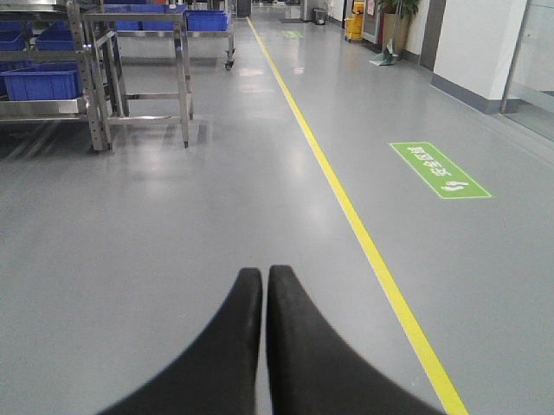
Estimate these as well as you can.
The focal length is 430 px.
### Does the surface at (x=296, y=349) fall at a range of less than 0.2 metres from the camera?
yep

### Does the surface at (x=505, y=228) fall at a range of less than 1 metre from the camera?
nope

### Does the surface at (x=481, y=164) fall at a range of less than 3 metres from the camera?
yep

